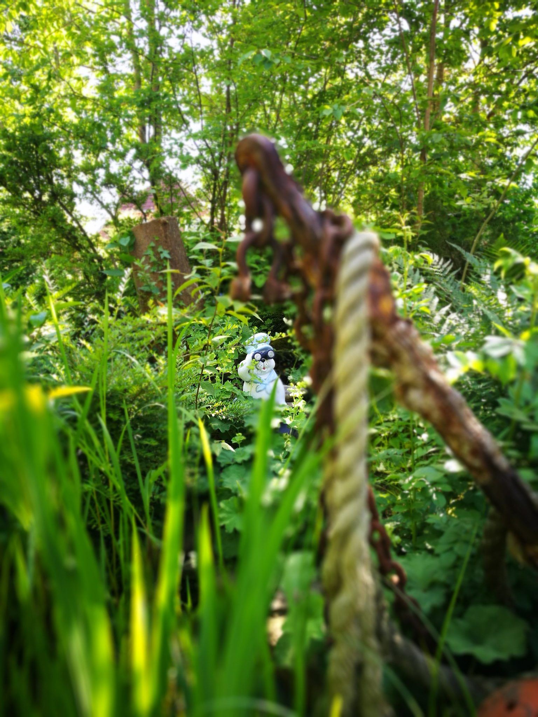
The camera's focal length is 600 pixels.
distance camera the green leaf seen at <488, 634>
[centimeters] Estimated at 101 centimeters.
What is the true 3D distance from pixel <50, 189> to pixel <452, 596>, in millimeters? Around 3152 millimeters, point to point.
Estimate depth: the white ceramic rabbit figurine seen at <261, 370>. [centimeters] That's 230 centimeters.
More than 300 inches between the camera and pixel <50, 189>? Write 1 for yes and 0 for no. 0
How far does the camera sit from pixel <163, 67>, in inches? About 134 inches from the camera.
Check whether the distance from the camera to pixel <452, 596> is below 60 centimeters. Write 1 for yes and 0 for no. 0
